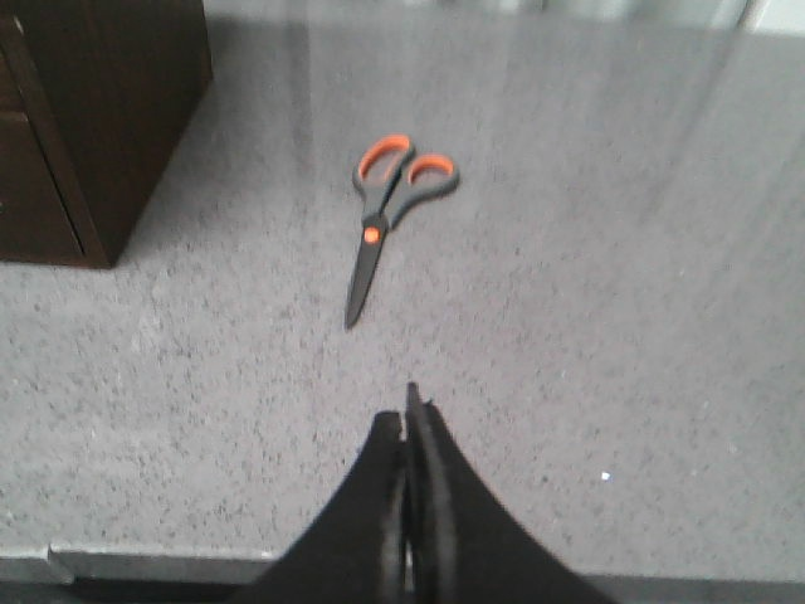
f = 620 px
The gripper needs to line up with the scissors; what side-to-side move does that take? Give it in meters. Return JSON. Positive means right.
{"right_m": -0.015}
distance from camera to the scissors? Give it in meters. Return JSON.
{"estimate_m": 0.466}
What's the left-right separation from the fingertips to the drawer at (34, 225)? Give it in meters. Return JSON. Count right as positive.
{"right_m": -0.214}
What's the remaining forward stroke to the drawer at (34, 225)? Give it in meters. Return JSON.
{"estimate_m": 0.248}
